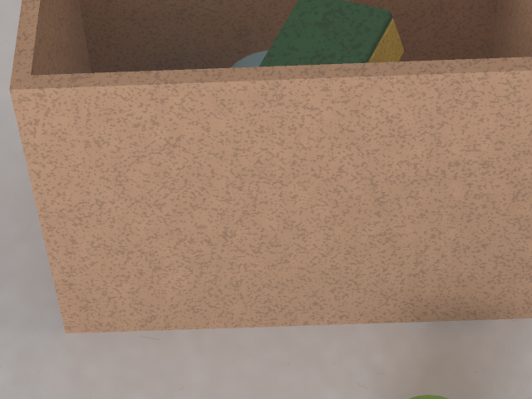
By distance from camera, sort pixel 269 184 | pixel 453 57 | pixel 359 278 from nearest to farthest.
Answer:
1. pixel 269 184
2. pixel 359 278
3. pixel 453 57

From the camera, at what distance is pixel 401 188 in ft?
3.075

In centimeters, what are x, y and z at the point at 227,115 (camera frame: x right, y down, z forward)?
(-2.1, -4.6, 89.1)

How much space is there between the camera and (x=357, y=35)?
3.190ft

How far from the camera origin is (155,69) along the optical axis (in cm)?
112.7

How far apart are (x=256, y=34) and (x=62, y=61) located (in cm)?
16.0

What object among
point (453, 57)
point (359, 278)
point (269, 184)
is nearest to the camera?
point (269, 184)

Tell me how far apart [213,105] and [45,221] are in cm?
14.0

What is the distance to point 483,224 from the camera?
0.962 meters

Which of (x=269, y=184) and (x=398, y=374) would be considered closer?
(x=269, y=184)

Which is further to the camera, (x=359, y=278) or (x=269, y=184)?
(x=359, y=278)

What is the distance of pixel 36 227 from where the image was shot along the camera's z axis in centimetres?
110.1

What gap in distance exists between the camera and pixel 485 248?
38.55 inches

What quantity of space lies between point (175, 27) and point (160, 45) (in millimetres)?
20

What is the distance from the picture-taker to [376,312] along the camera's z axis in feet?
3.366

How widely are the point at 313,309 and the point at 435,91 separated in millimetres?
203

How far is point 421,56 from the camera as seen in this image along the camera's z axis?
1.120 metres

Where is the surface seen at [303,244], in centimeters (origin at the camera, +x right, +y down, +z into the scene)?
(2.3, 2.7, 97.5)

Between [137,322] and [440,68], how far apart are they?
0.923ft

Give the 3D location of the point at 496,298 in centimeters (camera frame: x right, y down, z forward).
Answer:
(14.5, 6.2, 101.5)

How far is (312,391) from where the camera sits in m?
1.002

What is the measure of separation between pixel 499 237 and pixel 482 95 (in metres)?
0.122

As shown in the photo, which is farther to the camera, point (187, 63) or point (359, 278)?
point (187, 63)
